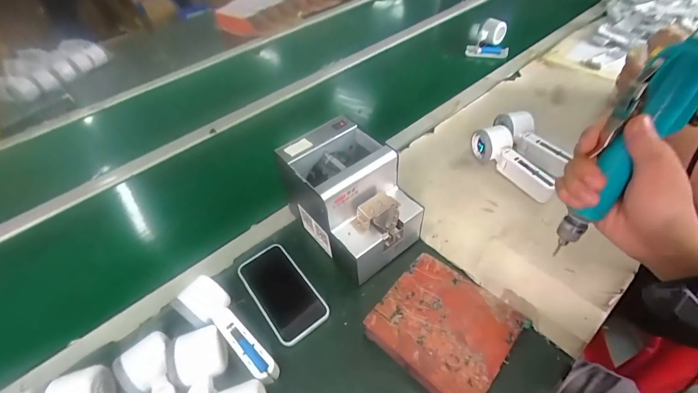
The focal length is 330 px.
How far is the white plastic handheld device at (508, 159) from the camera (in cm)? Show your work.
Edge pixels: (477, 130), (551, 196)
True size ≈ 18.0 cm
Apparent size = √((551 - 477)² + (196 - 130)²) = 99 px
Distance = focal length × true size / apparent size = 330 × 18.0 / 99 = 60.0 cm
